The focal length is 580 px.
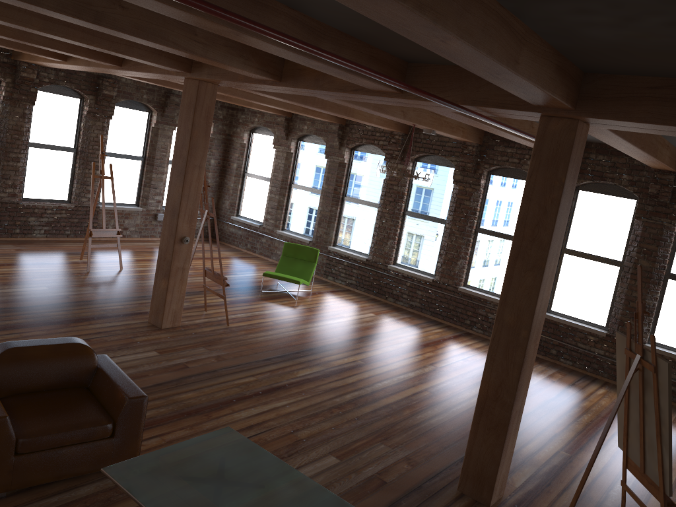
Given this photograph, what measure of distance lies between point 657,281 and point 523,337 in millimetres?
4843

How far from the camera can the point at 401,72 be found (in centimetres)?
494

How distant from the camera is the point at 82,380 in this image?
4467 millimetres

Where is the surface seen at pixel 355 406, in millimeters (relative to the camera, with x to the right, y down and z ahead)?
(181, 1866, 6044)

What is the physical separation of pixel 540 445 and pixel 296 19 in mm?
4770

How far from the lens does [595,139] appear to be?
8259mm

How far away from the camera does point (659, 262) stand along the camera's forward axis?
819cm

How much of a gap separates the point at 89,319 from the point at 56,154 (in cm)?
493

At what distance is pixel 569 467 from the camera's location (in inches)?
220

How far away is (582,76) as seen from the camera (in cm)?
410

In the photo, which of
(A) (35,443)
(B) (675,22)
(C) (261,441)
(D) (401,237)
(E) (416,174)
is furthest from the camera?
(D) (401,237)

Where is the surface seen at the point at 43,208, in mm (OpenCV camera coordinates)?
(-5368, -320, 10675)

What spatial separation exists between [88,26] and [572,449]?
5.97m

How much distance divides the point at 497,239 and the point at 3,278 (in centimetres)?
752

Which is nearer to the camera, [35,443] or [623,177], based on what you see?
[35,443]

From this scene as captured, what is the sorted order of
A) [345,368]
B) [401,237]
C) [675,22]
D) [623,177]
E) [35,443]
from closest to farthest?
[675,22]
[35,443]
[345,368]
[623,177]
[401,237]

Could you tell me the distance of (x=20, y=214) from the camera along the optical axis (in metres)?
10.4

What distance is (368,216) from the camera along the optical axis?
11.4 meters

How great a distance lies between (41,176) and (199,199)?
5.05 meters

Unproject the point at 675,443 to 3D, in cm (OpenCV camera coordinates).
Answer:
(384, 247, 667)

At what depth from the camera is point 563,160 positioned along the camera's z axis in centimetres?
432

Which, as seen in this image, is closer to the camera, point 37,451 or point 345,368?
point 37,451

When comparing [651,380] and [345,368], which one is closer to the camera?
[651,380]
